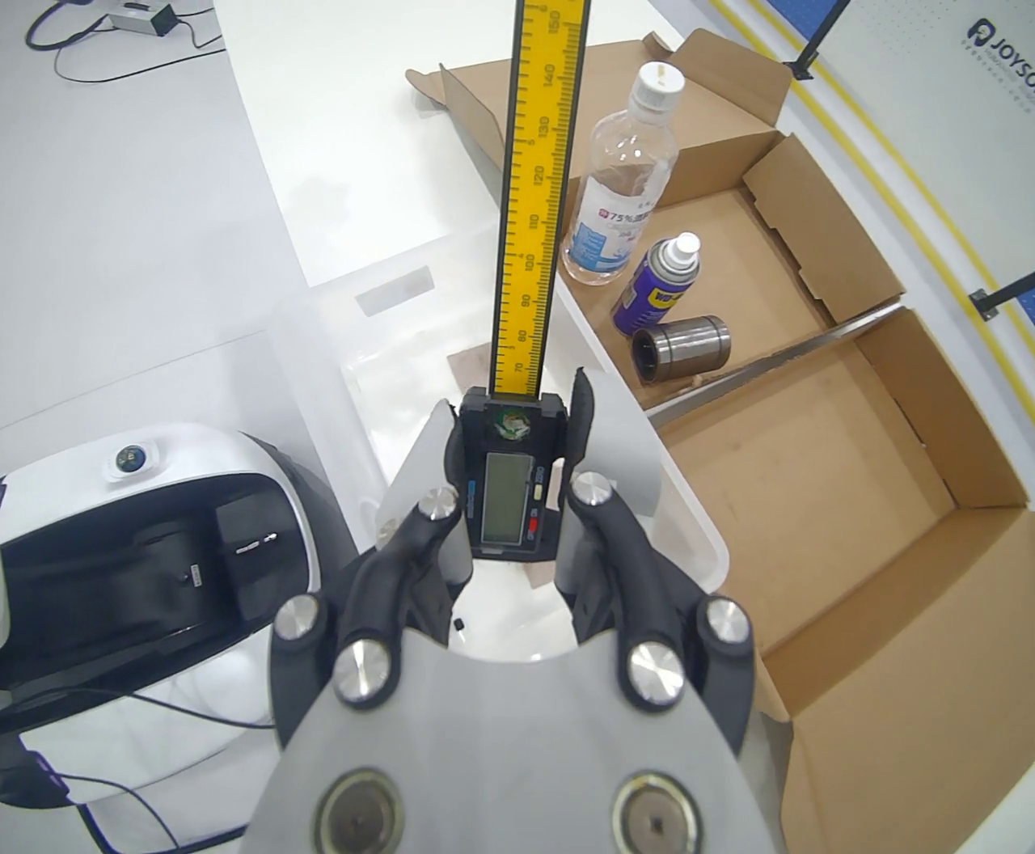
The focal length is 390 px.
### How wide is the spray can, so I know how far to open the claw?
It's about 1.7in across.

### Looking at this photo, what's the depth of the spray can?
Approximately 11.9in.

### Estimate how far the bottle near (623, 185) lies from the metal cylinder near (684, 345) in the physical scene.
Estimated: 5.4in.

